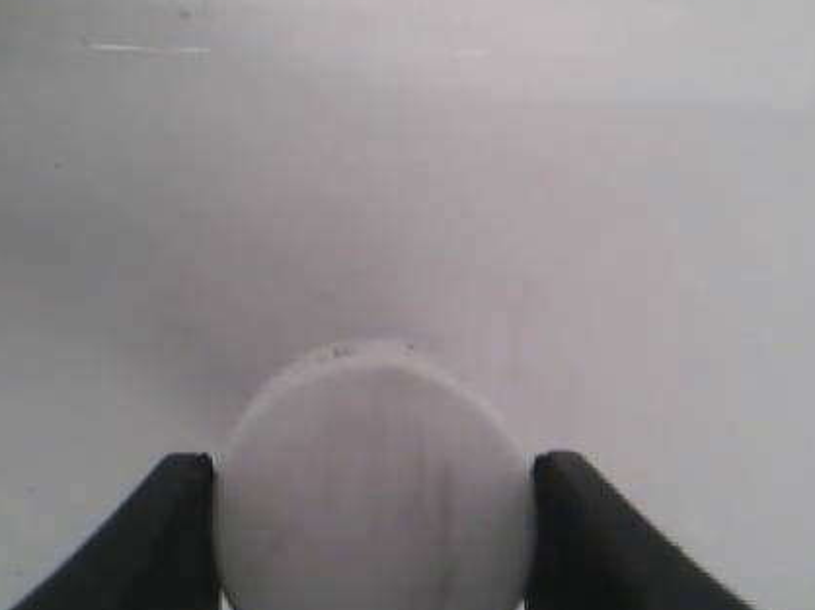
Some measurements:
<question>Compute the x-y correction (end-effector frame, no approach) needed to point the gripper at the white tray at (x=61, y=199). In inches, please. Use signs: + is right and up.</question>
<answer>(-2.3, 0.8)</answer>
